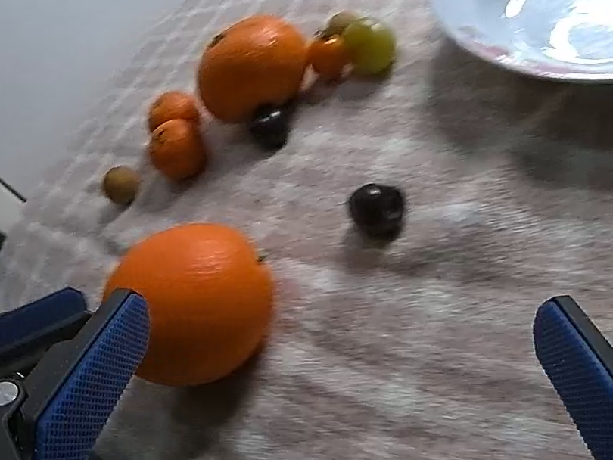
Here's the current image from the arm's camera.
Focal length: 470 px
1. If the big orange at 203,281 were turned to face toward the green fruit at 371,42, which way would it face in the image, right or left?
right
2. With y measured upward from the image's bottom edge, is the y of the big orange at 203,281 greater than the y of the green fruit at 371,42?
no
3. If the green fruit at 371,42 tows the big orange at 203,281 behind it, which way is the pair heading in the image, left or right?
right
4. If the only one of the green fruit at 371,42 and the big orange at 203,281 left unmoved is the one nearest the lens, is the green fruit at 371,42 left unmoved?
no
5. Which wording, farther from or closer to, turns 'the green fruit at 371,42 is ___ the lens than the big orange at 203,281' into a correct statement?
farther from
